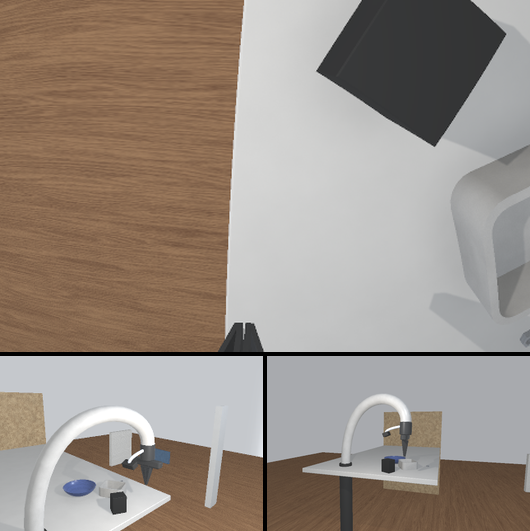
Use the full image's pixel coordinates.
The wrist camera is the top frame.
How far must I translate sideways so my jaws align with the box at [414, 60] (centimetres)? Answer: Right 7.0 centimetres
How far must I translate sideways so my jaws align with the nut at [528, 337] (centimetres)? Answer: Right 27.6 centimetres
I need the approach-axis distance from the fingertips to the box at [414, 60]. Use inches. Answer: Around 1.4 inches
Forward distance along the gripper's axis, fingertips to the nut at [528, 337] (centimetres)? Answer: Around 9.9 centimetres
